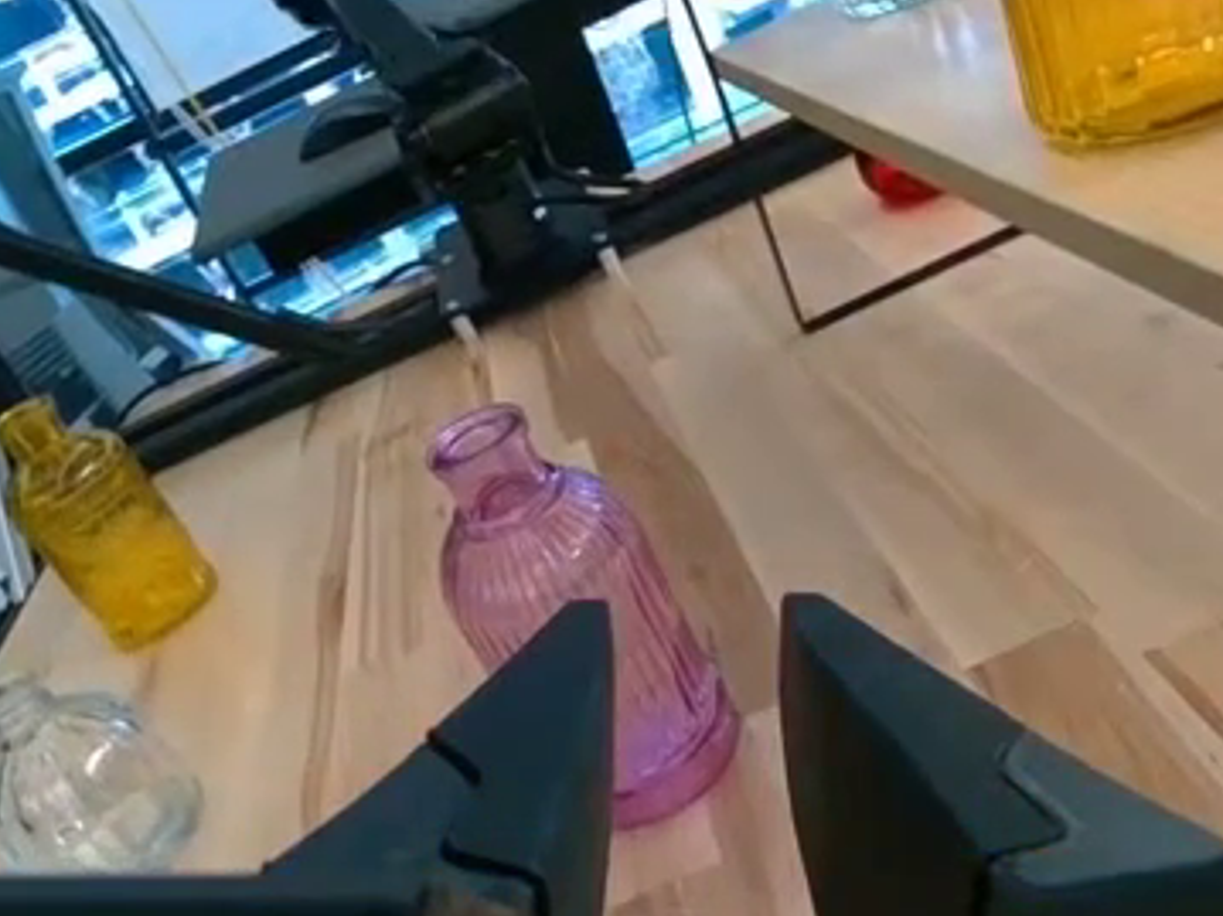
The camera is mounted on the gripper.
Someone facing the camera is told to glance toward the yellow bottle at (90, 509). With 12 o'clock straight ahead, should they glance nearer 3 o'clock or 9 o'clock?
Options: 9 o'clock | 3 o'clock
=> 3 o'clock
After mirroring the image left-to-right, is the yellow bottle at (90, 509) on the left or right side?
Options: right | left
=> right
